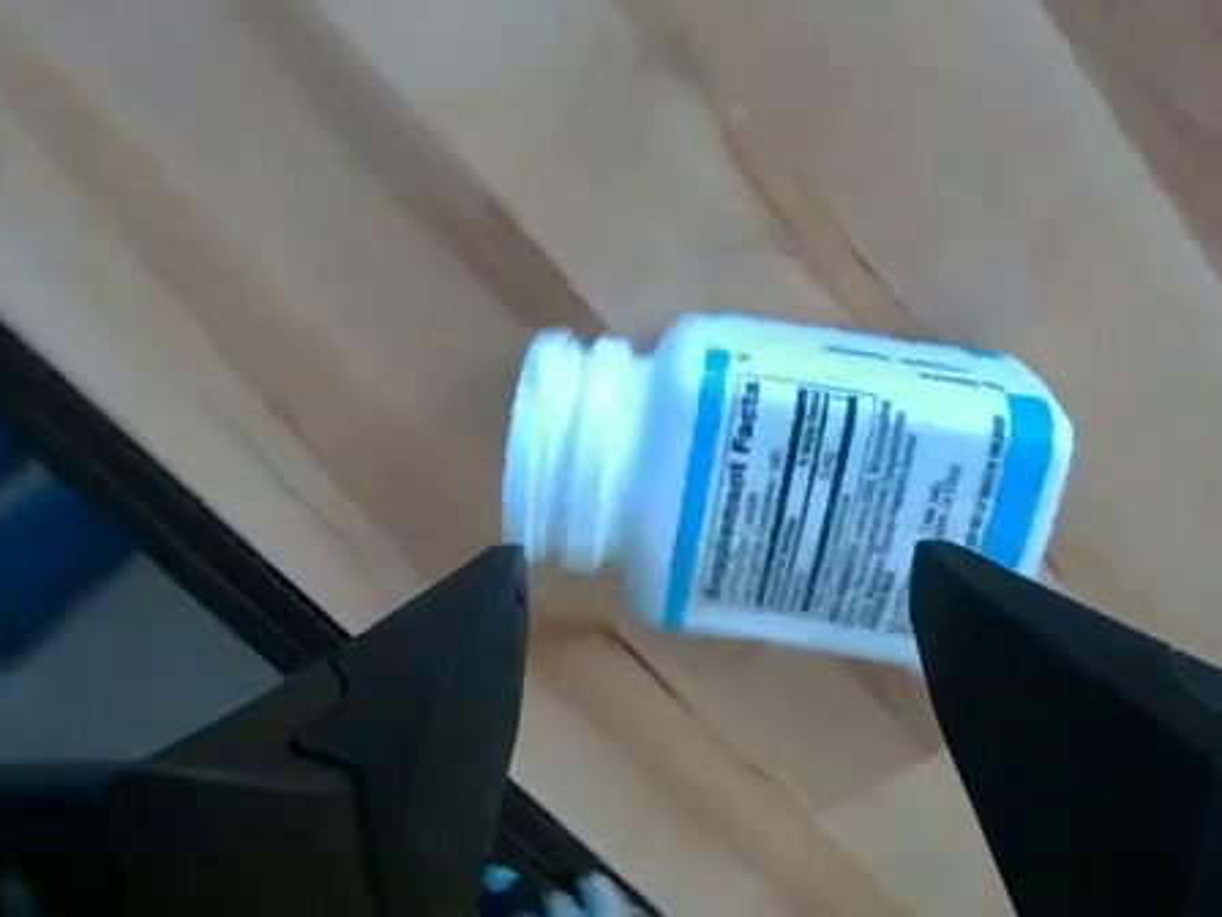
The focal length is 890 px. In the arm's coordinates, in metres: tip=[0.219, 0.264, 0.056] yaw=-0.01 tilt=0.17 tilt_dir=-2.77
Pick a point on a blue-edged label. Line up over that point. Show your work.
Blue-edged label: at (707, 421)
Going straight down, the gripper lands at: (750, 471)
Offset right in the image ≈ -0.007 m
Offset up in the image ≈ 0.008 m
Image right, in the arm's axes = (cos(yaw), sin(yaw)) = (cos(-0.01), sin(-0.01)) = (1.000, -0.010)
Image up, in the arm's axes = (-sin(yaw), cos(yaw)) = (0.010, 1.000)
Move = offset right × image right + offset up × image up = -0.007 × (1.000, -0.010) + 0.008 × (0.010, 1.000) = (-0.007, 0.008) m
Goal = tip + move = (0.219, 0.264) + (-0.007, 0.008) = (0.212, 0.272) m
Distance to move = √((-0.007)² + 0.008²) = 0.011 m
Lined up already (within 0.02 m)? 0.011 < 0.02, so yes
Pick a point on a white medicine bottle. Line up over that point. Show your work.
White medicine bottle: at (746, 462)
Going straight down, the gripper lands at: (750, 471)
Offset right in the image ≈ -0.001 m
Offset up in the image ≈ 0.002 m
Image right, in the arm's axes = (cos(yaw), sin(yaw)) = (cos(-0.01), sin(-0.01)) = (1.000, -0.010)
Image up, in the arm's axes = (-sin(yaw), cos(yaw)) = (0.010, 1.000)
Move = offset right × image right + offset up × image up = -0.001 × (1.000, -0.010) + 0.002 × (0.010, 1.000) = (-0.001, 0.002) m
Goal = tip + move = (0.219, 0.264) + (-0.001, 0.002) = (0.218, 0.266) m
Distance to move = √((-0.001)² + 0.002²) = 0.002 m
Lined up already (within 0.02 m)? 0.002 < 0.02, so yes
